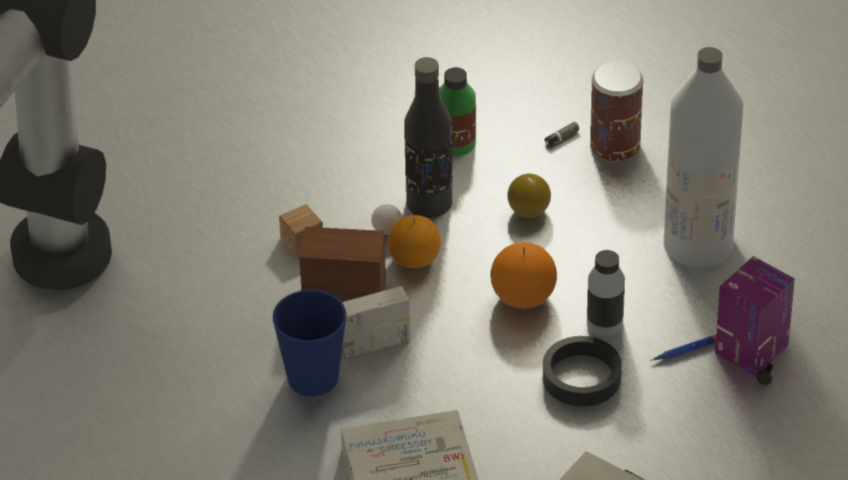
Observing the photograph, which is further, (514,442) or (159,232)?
(159,232)

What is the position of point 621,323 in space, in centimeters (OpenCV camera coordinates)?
(24.2, 10.2, 378.0)

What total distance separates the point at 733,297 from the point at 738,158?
0.20 metres

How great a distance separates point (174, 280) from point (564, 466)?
57.4 centimetres

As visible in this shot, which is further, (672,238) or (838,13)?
(838,13)

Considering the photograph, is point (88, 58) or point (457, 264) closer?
point (457, 264)

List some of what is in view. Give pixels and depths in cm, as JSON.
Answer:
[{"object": "pen", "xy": [686, 348], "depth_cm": 375.1}, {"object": "bottle", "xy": [460, 109], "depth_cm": 396.6}]

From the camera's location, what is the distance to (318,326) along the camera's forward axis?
3.72 meters

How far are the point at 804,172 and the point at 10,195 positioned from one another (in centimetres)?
102.0

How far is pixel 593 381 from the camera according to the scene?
12.224 ft

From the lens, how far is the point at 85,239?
3.86 m

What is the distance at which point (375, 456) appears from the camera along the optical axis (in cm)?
359.6

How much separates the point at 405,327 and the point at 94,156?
0.43m

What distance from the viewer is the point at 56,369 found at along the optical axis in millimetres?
3754

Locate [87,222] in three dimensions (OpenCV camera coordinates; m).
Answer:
(-0.424, -0.022, 3.890)

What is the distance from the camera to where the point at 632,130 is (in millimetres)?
3973

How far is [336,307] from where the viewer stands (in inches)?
145.20

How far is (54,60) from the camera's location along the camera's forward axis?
3651 millimetres
